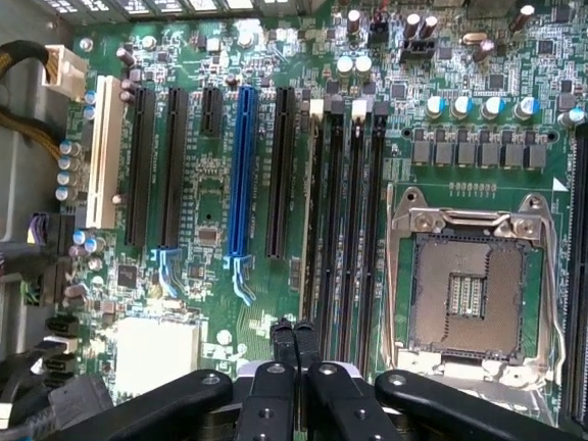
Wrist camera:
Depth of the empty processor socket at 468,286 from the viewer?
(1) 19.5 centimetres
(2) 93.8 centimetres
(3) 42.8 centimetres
(1)
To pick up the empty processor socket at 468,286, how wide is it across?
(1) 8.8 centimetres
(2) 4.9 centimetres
(2)
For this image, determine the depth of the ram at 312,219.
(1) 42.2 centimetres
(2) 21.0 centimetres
(2)
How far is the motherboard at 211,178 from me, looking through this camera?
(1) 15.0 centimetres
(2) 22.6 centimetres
(2)
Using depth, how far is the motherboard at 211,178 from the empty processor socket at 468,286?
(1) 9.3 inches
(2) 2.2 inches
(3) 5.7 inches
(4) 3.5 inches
(3)
